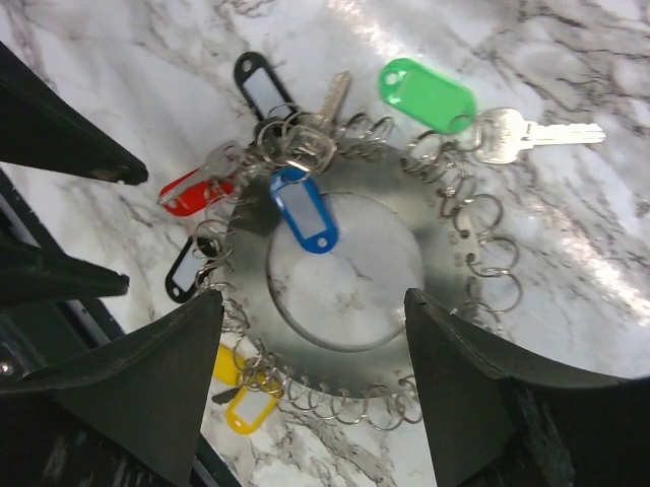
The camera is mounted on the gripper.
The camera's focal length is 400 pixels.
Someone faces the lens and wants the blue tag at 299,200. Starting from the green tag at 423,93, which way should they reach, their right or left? right
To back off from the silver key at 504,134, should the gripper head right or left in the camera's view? left
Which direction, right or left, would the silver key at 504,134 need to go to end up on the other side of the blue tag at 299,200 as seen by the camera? left
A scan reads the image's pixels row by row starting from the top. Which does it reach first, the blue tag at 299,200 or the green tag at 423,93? the green tag
